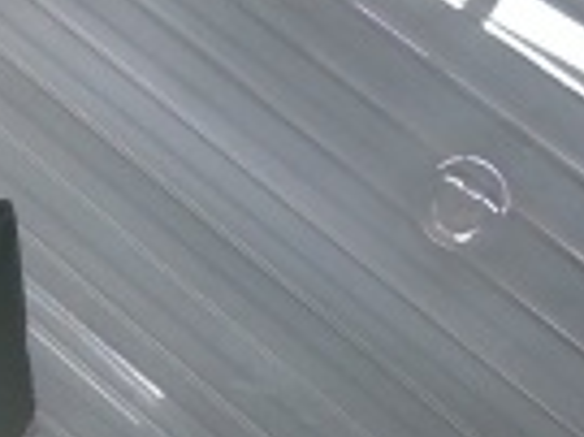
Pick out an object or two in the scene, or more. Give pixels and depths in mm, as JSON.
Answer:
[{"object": "ribbed tray floor", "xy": [460, 231], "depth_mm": 146}]

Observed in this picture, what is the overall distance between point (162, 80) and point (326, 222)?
36mm

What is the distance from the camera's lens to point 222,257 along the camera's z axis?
15.3 centimetres

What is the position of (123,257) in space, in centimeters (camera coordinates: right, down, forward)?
(-2.7, 0.6, 15.6)

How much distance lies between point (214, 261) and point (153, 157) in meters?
0.020

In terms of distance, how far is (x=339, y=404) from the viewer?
0.488ft

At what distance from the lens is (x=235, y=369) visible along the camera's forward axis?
0.499 ft

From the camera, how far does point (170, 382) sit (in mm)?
154

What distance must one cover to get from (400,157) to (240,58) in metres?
0.031

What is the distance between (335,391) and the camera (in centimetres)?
14.9

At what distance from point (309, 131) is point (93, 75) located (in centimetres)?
3.8

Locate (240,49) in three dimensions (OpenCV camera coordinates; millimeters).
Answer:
(-8, -27, 152)

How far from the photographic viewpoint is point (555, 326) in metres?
0.143

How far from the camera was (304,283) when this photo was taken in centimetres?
15.0

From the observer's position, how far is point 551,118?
14.3 centimetres
